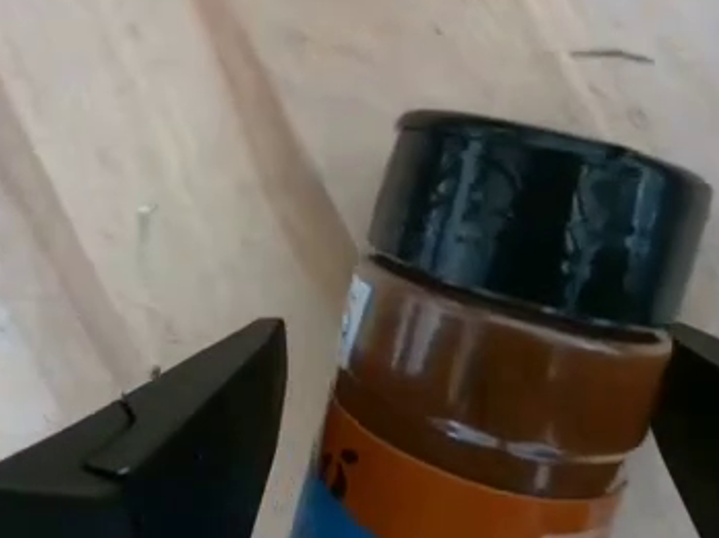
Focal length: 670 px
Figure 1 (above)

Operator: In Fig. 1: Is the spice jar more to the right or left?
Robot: right
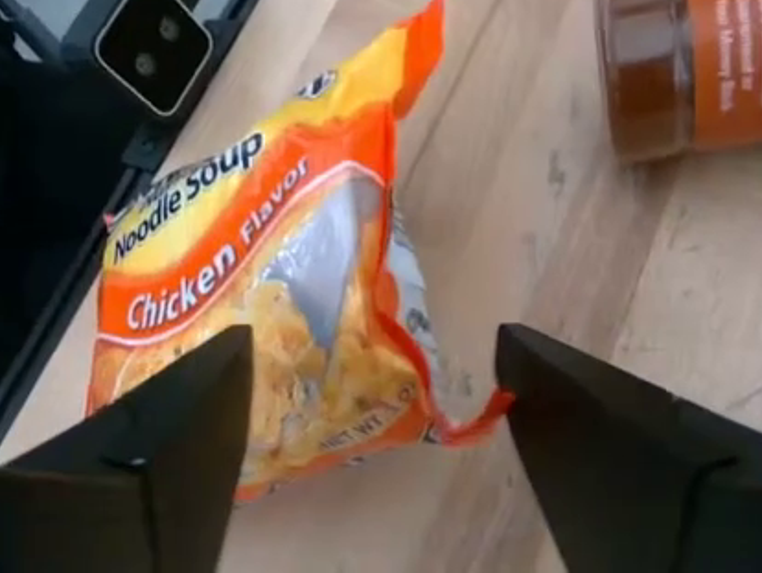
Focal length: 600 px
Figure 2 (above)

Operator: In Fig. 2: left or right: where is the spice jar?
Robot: right
